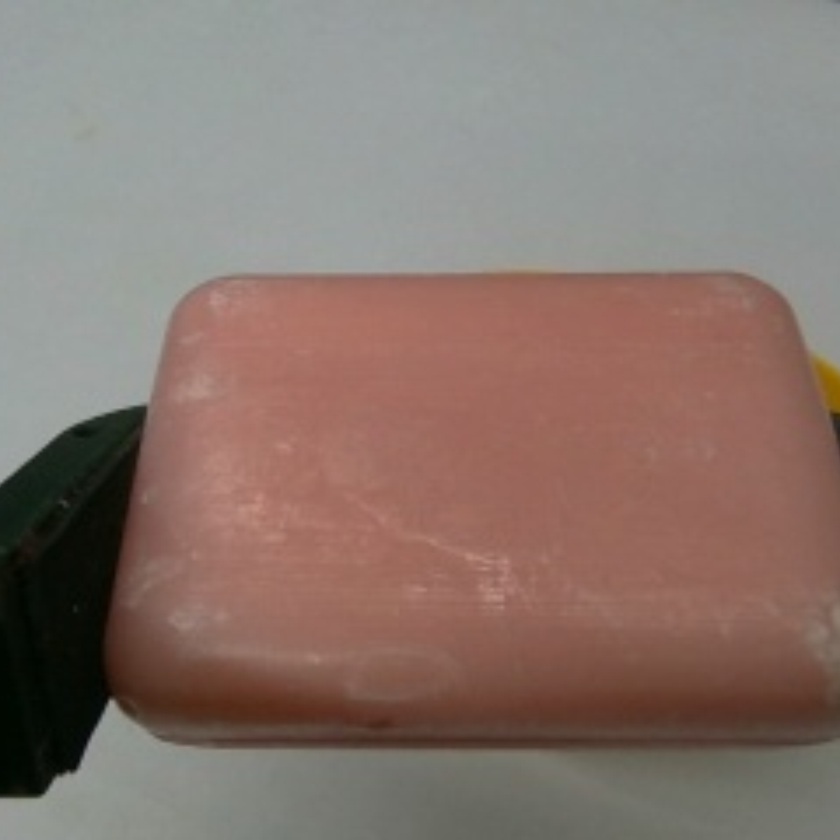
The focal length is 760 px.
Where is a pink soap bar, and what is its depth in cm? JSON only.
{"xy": [498, 533], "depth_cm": 7.2}
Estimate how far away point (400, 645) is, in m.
0.07
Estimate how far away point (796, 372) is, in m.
0.08
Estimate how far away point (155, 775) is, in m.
0.19
